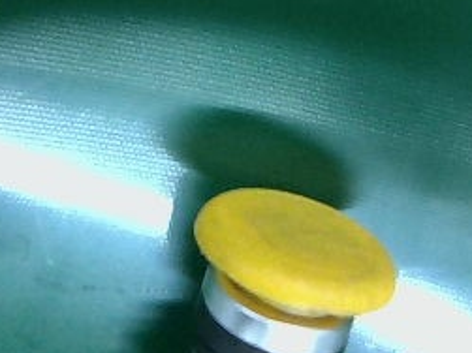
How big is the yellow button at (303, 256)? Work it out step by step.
True size ≈ 3.9 cm
Edges: (204, 207), (389, 300)
Size in pixels = √((389 − 204)² + (300 − 207)²) = 207 px
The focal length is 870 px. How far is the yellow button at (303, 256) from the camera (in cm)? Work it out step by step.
Depth = focal length × true size / size in pixels = 870 × 3.9 / 207 = 16.4 cm
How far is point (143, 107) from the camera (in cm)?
16.9
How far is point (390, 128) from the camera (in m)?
0.172
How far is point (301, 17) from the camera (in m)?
0.166
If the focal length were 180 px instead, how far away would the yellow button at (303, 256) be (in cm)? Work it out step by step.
Depth = focal length × true size / size in pixels = 180 × 3.9 / 207 = 3.4 cm
